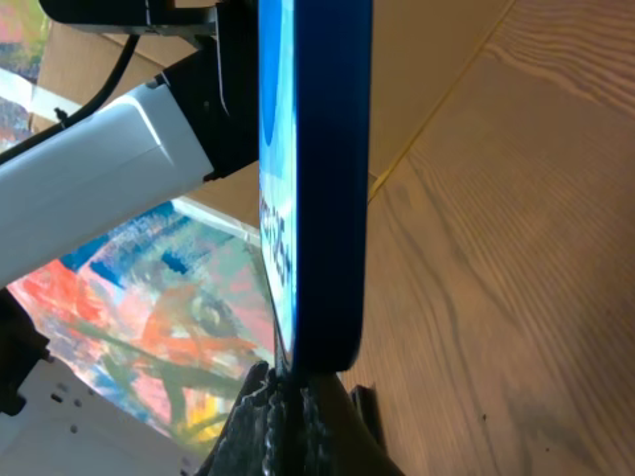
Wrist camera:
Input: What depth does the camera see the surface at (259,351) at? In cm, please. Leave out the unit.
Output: 102.3
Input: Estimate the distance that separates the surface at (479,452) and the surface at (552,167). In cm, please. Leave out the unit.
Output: 27.2
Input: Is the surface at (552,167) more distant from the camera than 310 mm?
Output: Yep.
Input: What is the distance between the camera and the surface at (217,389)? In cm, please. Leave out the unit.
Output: 109.9
